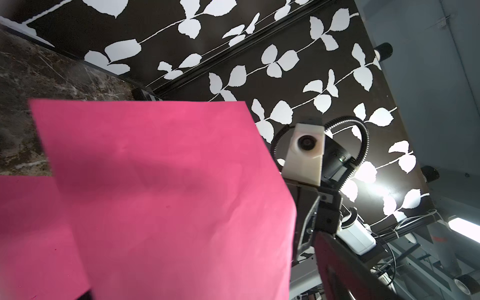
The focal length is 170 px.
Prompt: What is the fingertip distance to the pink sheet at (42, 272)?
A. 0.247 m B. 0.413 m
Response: A.

